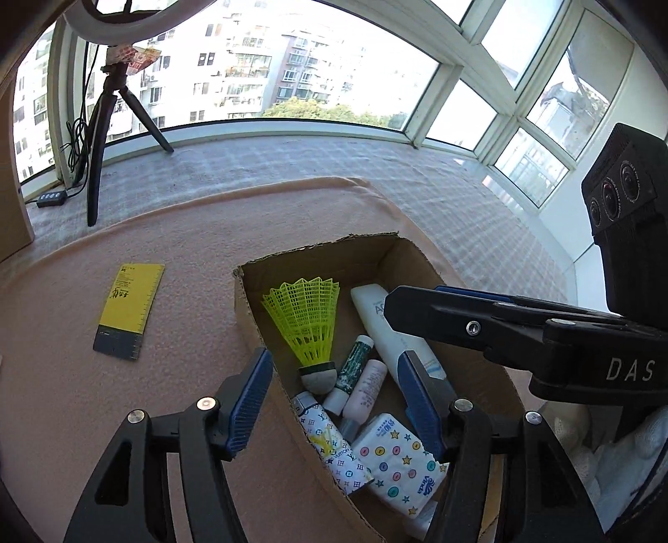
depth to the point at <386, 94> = 55.7 centimetres
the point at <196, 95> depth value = 31.6 centimetres
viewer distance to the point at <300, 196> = 34.0 centimetres
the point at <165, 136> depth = 31.8 centimetres
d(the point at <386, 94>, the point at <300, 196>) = 49.7 centimetres
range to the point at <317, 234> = 30.4 centimetres
